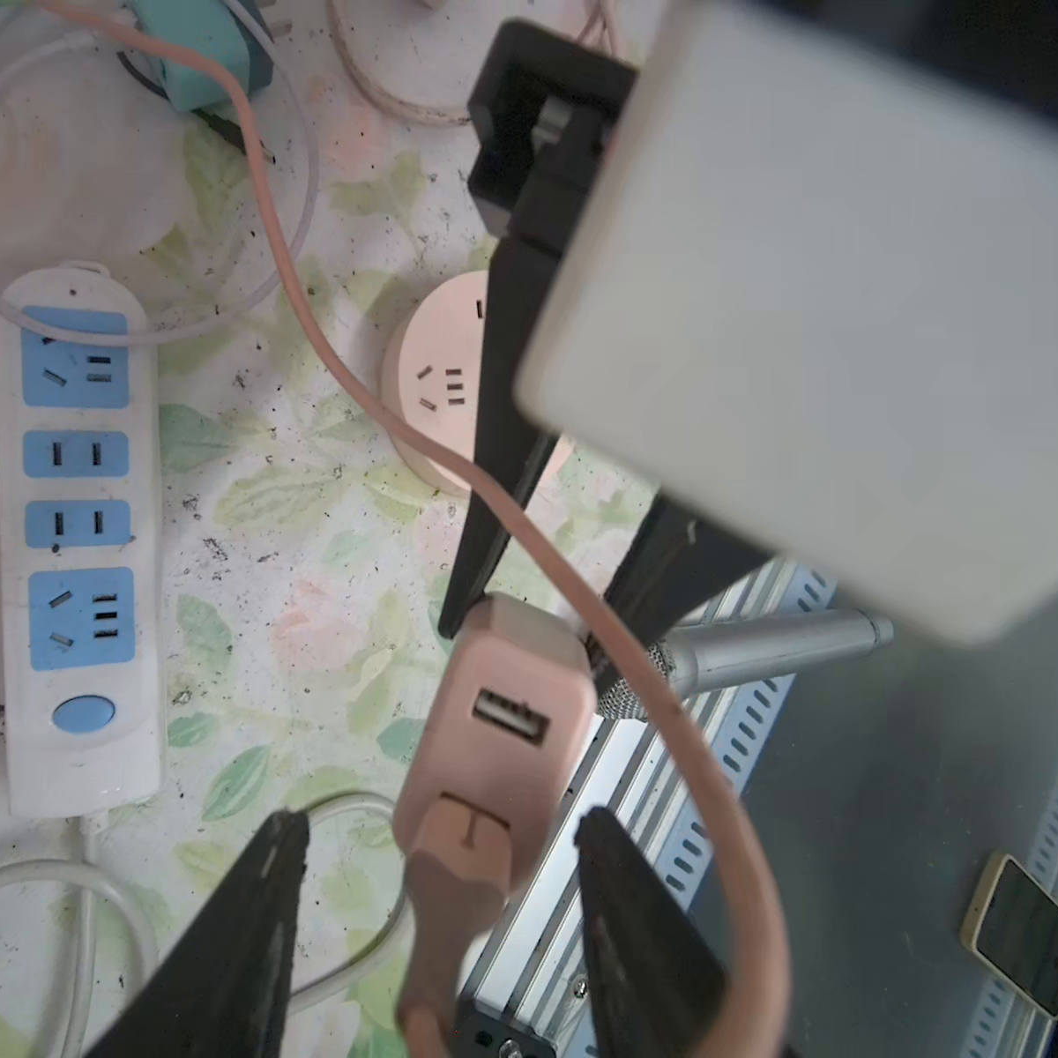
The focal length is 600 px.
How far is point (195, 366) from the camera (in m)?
0.263
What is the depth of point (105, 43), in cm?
24.8
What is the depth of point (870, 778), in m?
0.430
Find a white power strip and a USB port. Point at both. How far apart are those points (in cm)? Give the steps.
White power strip: at (72, 394), depth ≈ 22.1 cm
USB port: at (507, 714), depth ≈ 10.0 cm
Offset across the image ≈ 16.5 cm
Depth offset = 22.1 - 10.0 = 12.1 cm
Distance = sqrt(offset across the image^2 + depth offset^2) = sqrt(16.5^2 + 12.1^2) = 20.5 cm
